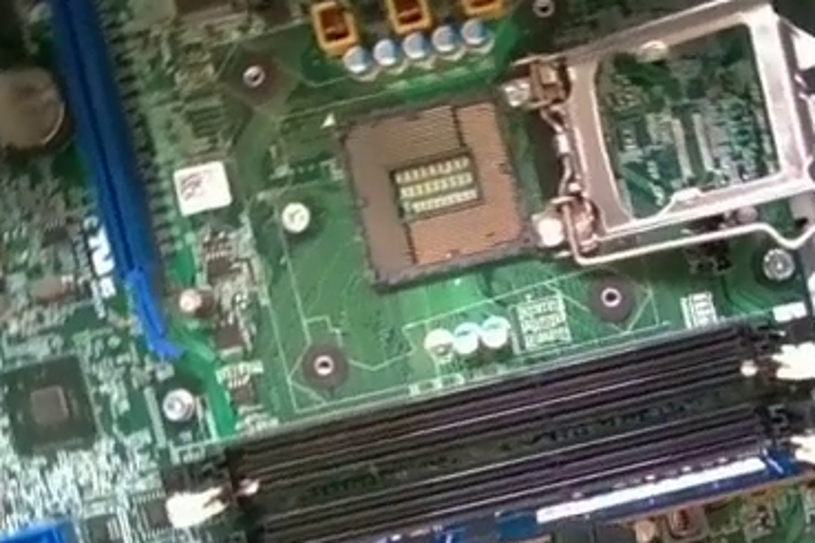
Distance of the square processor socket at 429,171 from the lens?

22.1 centimeters

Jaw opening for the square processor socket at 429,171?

3.9 centimeters

